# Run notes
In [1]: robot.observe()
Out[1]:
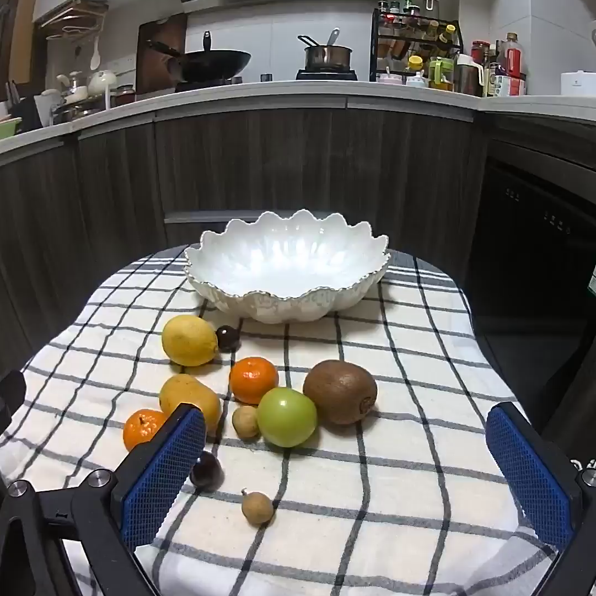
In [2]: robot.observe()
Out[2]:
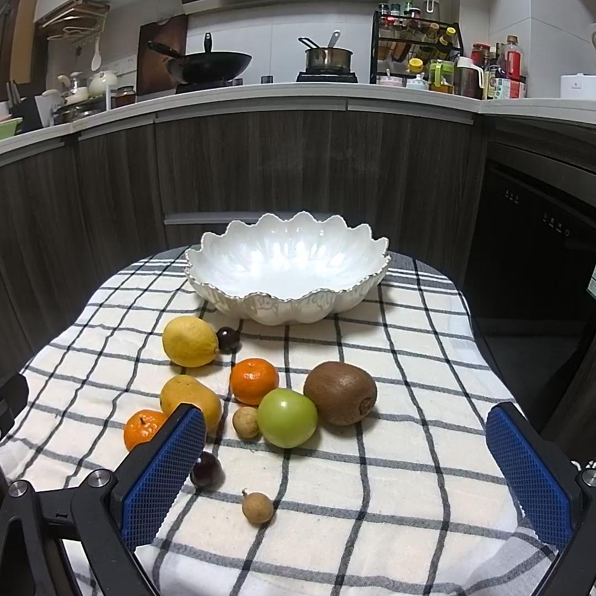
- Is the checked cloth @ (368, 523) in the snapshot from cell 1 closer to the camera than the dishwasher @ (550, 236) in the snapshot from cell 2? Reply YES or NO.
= YES
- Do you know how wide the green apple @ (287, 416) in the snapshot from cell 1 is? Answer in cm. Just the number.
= 4.9
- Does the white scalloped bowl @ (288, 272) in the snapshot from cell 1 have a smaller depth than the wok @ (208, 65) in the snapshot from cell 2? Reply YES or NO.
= YES
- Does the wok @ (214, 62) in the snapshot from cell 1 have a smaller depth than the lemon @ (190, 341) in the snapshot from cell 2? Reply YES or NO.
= NO
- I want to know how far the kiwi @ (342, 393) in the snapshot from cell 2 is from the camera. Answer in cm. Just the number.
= 26.6
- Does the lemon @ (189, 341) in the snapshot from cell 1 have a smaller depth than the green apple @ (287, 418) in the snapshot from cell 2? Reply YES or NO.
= NO
